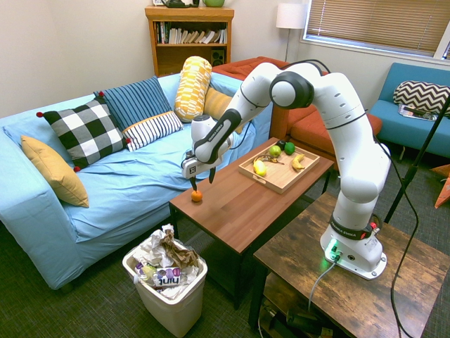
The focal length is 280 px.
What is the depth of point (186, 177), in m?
1.188
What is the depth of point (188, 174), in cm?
118.7
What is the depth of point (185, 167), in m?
1.163
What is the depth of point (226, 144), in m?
1.073
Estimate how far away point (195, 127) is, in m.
1.094
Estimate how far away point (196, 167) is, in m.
1.200
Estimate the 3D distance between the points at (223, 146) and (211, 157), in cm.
7.3
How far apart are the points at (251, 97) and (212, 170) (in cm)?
48.5
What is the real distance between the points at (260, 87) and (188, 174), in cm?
50.1
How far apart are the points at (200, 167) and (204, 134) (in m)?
0.171
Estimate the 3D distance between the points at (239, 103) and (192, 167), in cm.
38.6
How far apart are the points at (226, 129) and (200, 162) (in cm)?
29.3
